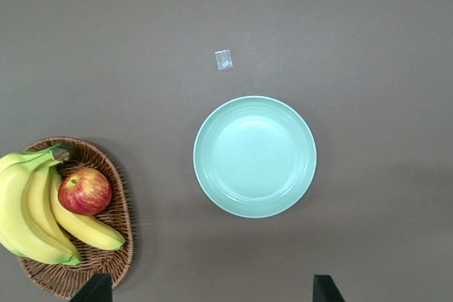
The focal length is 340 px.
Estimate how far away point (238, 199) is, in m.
0.57
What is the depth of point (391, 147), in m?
0.56
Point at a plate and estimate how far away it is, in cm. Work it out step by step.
Location: (254, 149)
Opposite edges: (193, 157), (316, 157)
Size in the image = 316 − 193 = 123 px
Actual size ≈ 19.7 cm
Depth = focal length × actual size ÷ size in the image = 340 × 19.7 ÷ 123 = 54.5 cm
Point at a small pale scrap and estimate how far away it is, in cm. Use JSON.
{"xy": [223, 55], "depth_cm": 56.0}
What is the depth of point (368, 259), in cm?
58.1
